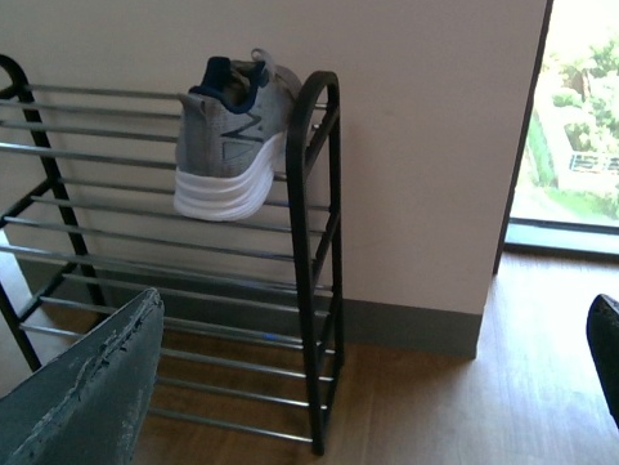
**Question:** Tell me how far into the scene the sneaker seen at 228,142 sits, measured from the camera. Roughly is fine.
**Answer:** 48 cm

**Question:** Relative to the TCP, is the sneaker seen at 228,142 off to the right?
**Answer:** no

